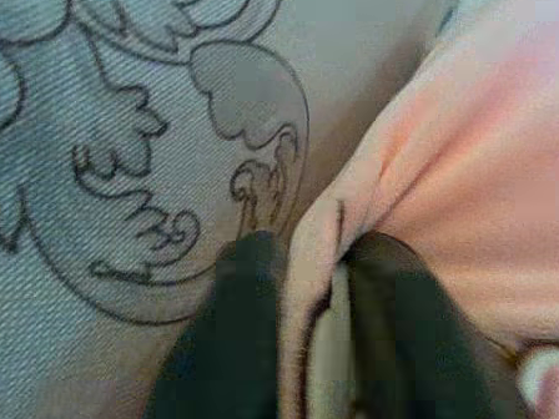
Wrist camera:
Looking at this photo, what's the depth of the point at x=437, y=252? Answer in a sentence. That's 9.5 cm.
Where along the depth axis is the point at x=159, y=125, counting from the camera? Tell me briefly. 9.9 cm from the camera.
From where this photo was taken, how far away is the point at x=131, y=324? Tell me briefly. Depth: 10.1 cm.
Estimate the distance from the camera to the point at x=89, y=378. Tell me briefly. Roughly 9.7 cm from the viewpoint.
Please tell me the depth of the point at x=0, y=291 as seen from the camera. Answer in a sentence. The camera is 8.2 cm from the point at x=0, y=291.
